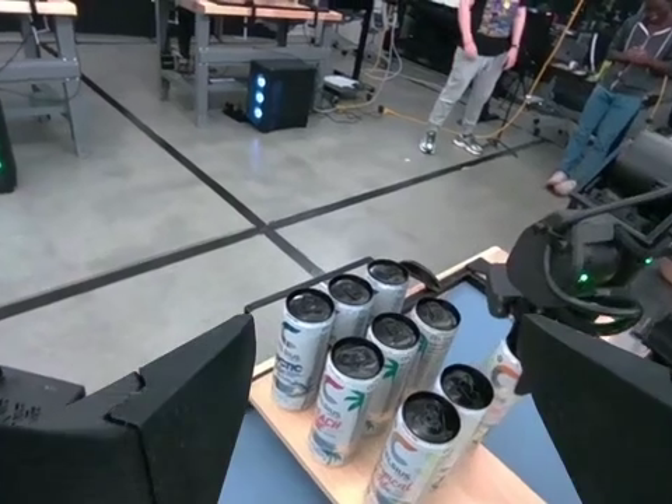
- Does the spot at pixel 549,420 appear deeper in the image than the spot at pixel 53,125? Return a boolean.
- false
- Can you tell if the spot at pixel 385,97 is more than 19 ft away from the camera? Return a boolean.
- false
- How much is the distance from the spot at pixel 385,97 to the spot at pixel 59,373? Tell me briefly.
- Roughly 12.6 ft in a straight line.
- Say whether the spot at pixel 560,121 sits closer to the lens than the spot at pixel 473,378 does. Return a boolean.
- false
